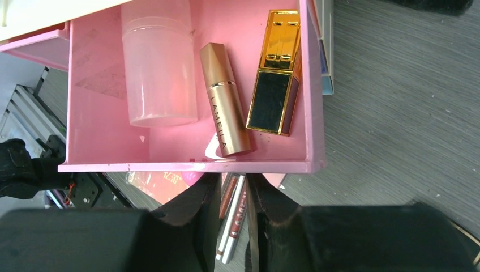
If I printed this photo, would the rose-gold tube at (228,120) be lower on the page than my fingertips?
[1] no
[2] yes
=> 1
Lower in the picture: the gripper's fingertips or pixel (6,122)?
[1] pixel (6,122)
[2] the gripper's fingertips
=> 2
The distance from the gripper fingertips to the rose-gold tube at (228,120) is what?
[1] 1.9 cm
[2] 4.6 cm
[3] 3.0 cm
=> 3
